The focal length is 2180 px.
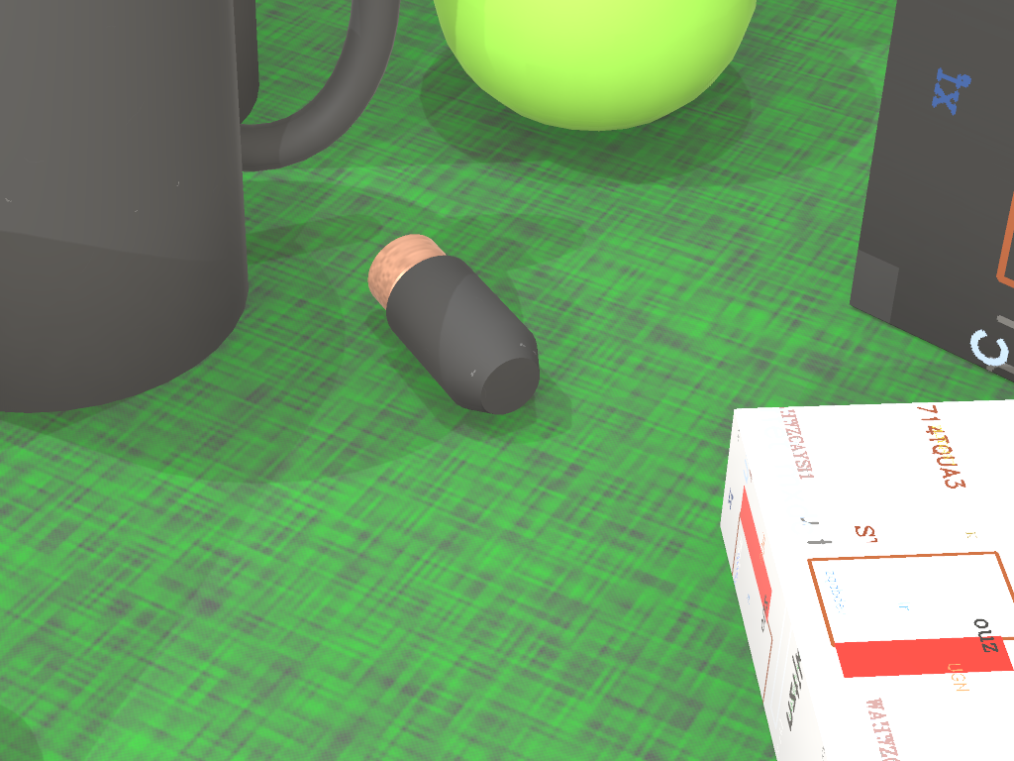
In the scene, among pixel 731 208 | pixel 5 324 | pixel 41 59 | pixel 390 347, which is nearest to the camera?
pixel 41 59

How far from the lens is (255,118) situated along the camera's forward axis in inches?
20.32

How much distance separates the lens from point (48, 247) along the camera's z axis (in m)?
0.404

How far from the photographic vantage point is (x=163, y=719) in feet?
1.198

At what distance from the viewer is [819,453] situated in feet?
1.243

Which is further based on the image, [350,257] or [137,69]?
[350,257]

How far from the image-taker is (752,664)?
37.9 centimetres

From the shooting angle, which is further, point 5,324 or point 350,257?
point 350,257

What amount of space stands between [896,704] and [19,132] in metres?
0.182

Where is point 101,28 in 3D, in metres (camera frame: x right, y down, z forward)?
(-0.071, -0.062, 0.382)

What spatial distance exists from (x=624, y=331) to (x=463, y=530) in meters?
0.071

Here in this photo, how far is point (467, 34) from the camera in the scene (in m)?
0.488

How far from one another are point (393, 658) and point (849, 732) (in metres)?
0.087

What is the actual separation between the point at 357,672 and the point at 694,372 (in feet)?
0.352

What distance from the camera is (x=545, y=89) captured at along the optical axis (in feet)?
1.594

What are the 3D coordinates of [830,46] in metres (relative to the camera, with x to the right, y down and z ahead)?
(0.082, -0.085, 0.551)

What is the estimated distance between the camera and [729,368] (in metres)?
0.446
